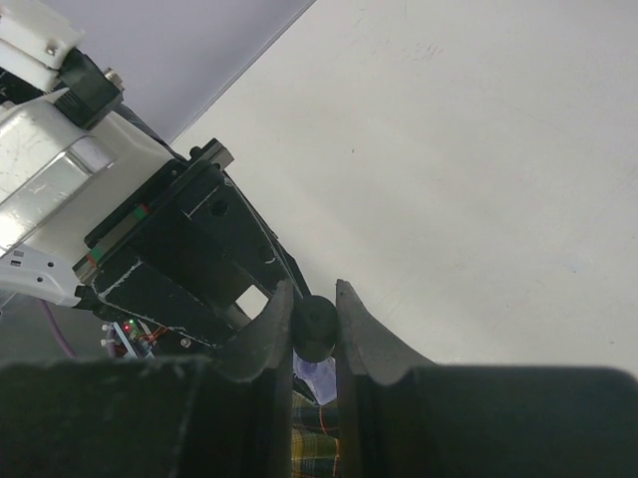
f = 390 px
Between point 475,361 and point 454,95, the one that lies farther from the camera is point 454,95.
The image puts point 80,406 at a depth of 3 centimetres.
Measured from the camera, point 434,351 is 43 centimetres away.
In this image, the depth of point 269,129 is roughly 64 centimetres.
